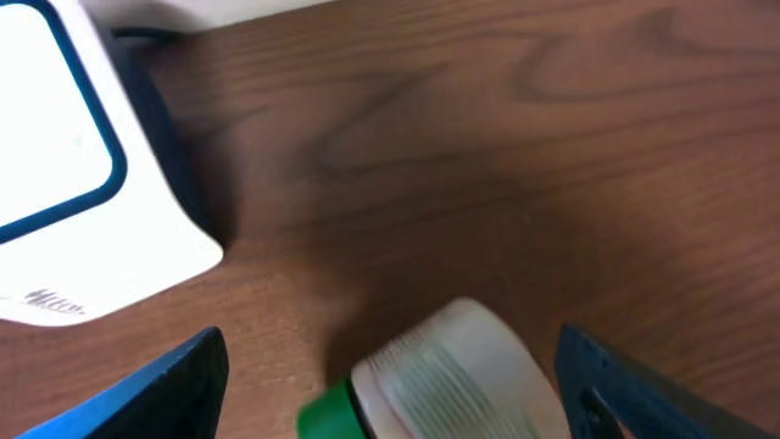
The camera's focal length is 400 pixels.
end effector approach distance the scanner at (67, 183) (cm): 6
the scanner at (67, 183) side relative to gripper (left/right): left
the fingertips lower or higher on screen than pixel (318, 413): higher
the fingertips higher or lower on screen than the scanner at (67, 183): lower
